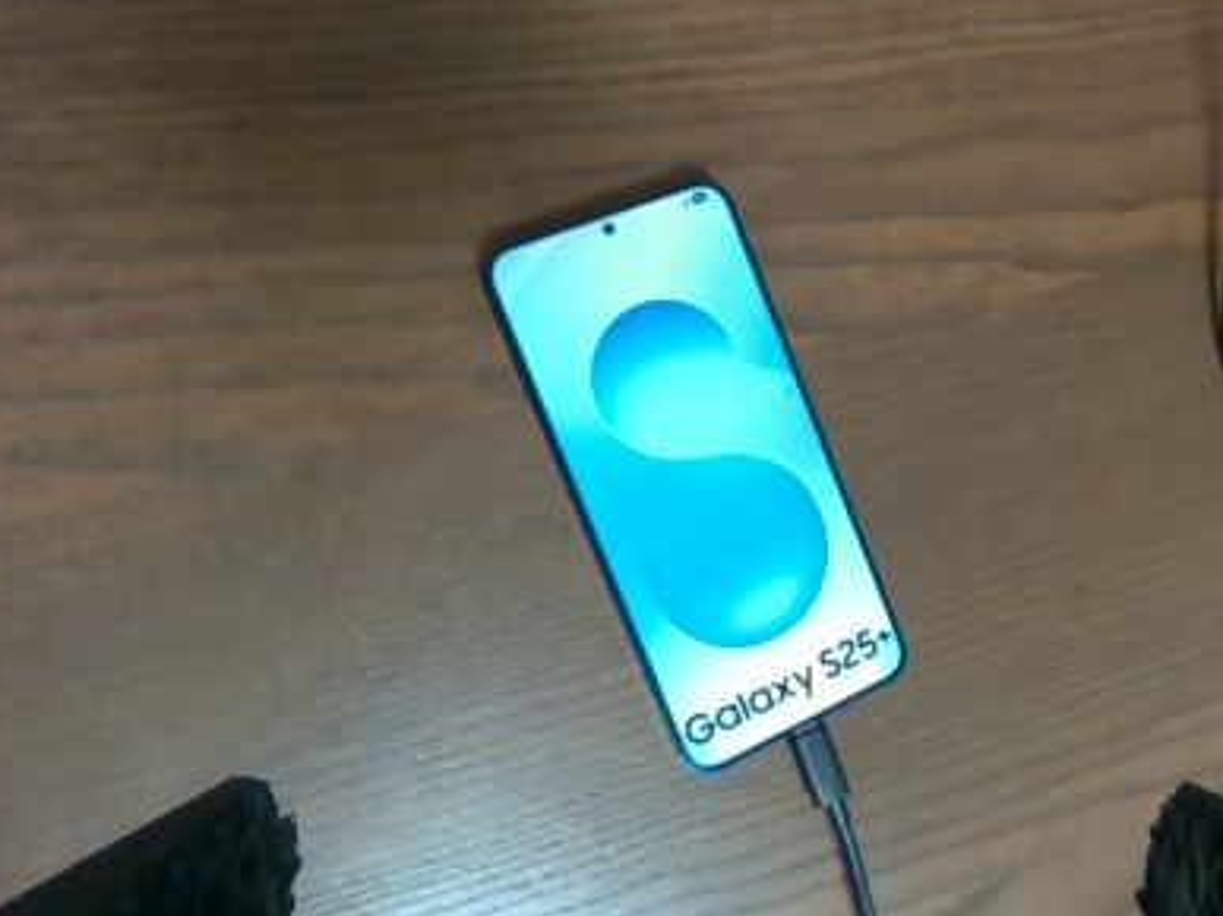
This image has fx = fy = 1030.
Q1. how wide the phone at pixel (627, 285) is? Answer in a sentence.
A1. For the phone at pixel (627, 285), the width is 0.073 m.

Q2. Longest visible extent of the phone at pixel (627, 285)? Answer in a sentence.
A2. The estimate for the length of the phone at pixel (627, 285) is 0.157 m.

